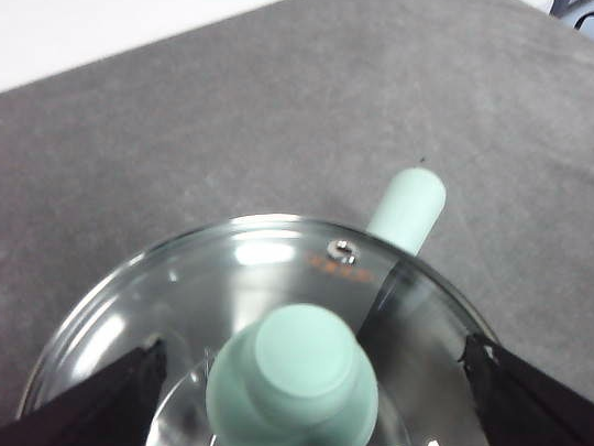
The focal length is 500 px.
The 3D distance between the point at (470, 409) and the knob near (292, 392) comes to 84mm.
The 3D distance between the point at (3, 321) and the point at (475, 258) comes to 334mm.
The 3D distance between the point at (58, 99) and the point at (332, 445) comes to 431mm.
